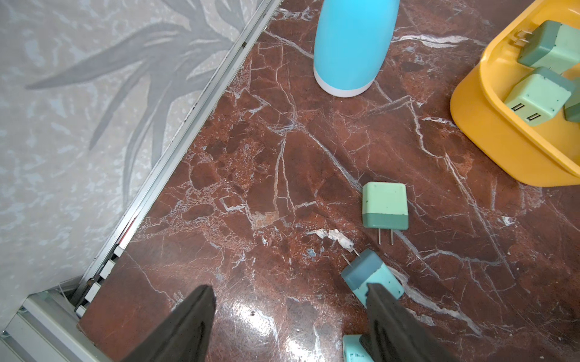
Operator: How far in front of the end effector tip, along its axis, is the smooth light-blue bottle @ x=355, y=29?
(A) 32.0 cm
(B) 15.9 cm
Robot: B
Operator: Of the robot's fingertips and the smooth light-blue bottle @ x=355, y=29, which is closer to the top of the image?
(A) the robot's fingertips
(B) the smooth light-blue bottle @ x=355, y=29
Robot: B
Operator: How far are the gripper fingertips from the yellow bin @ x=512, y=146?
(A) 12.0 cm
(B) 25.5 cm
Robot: B
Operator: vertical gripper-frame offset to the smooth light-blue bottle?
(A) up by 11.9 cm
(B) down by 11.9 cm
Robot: A
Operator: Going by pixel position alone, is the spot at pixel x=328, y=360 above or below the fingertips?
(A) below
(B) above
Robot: A
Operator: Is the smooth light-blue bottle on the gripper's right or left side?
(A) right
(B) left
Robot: A
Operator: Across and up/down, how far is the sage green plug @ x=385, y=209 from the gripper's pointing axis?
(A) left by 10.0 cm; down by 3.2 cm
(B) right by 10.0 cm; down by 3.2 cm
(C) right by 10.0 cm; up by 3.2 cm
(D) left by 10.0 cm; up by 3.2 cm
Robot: B
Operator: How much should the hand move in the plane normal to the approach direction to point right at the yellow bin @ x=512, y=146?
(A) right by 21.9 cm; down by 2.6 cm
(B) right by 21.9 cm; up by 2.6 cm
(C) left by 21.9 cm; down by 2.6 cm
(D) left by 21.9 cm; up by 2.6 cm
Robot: B
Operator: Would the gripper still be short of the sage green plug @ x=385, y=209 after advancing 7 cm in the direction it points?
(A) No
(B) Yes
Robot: B
